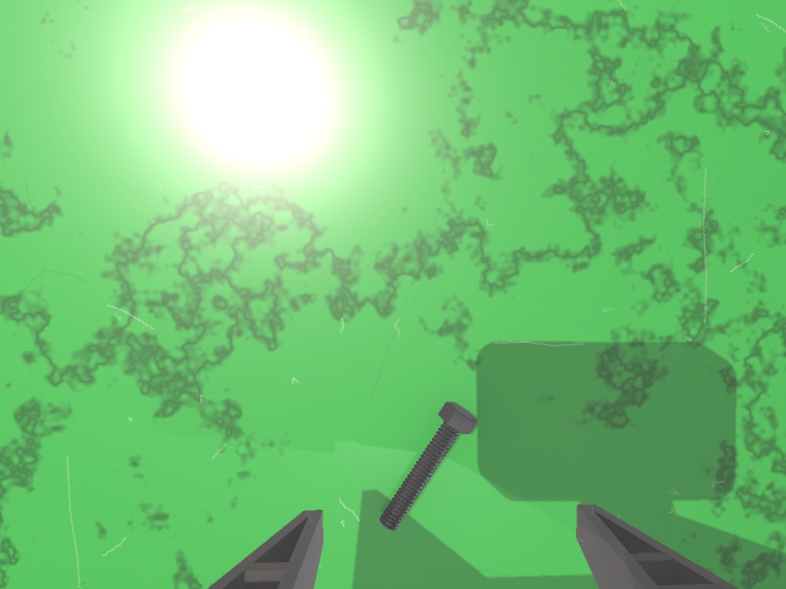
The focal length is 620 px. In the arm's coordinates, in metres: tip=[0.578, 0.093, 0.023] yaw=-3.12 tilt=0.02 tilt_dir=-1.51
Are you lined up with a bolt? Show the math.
Bolt: pixel (429, 462)
Going straight down, the gripper lands at: (441, 459)
Offset right in the image ≈ -0.004 m
Offset up in the image ≈ 0.002 m
Image right, in the arm's axes = (cos(yaw), sin(yaw)) = (cos(-3.12), sin(-3.12)) = (-1.000, -0.022)
Image up, in the arm's axes = (-sin(yaw), cos(yaw)) = (0.022, -1.000)
Move = offset right × image right + offset up × image up = -0.004 × (-1.000, -0.022) + 0.002 × (0.022, -1.000) = (0.004, -0.002) m
Goal = tip + move = (0.578, 0.093) + (0.004, -0.002) = (0.582, 0.091) m
Length of the move = √(0.004² + (-0.002)²) = 0.004 m
Lined up (within 0.02 m)? 0.004 < 0.02, so yes
